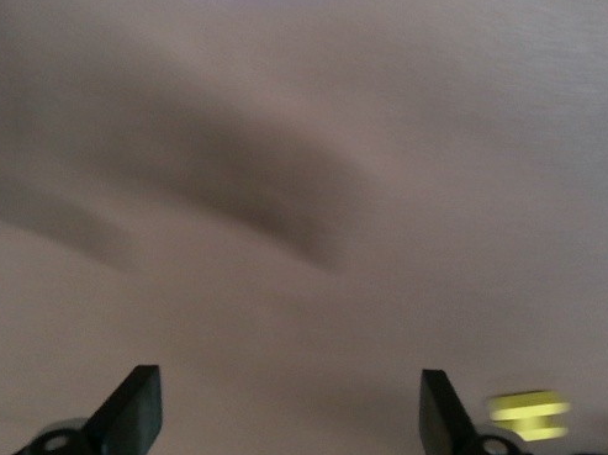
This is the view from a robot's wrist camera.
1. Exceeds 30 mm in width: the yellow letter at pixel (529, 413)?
Yes.
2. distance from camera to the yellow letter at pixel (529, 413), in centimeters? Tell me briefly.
The depth of the yellow letter at pixel (529, 413) is 24.8 cm.
